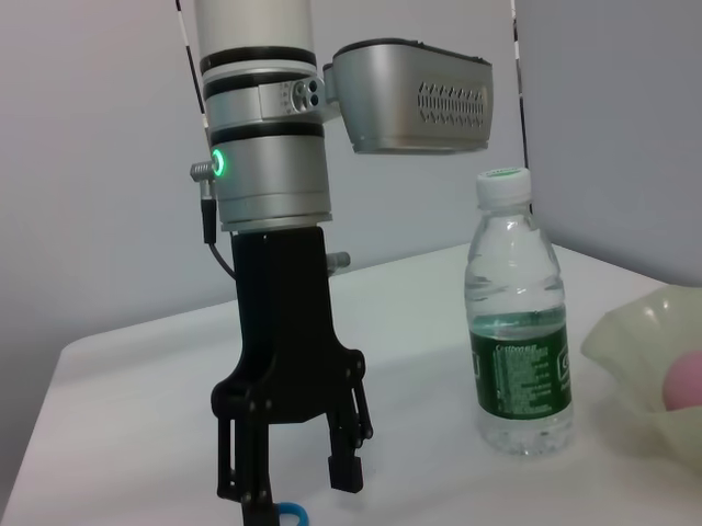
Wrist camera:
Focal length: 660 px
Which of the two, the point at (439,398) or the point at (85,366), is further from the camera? The point at (85,366).
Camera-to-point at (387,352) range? Around 60.3 cm.
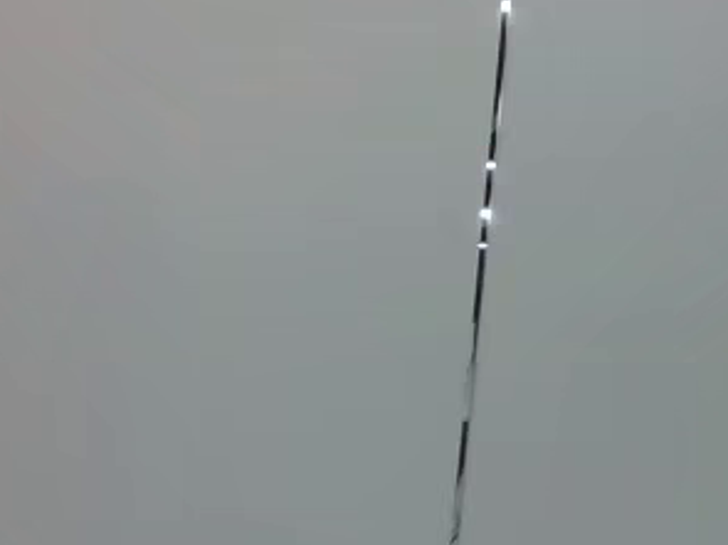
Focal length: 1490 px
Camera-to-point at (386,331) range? Around 83.1 cm.
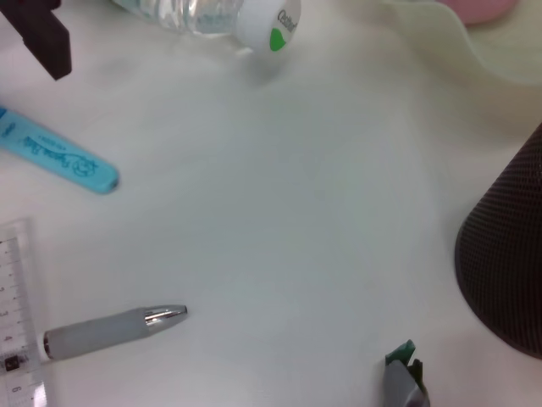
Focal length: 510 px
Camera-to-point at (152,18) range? Around 26.3 cm.
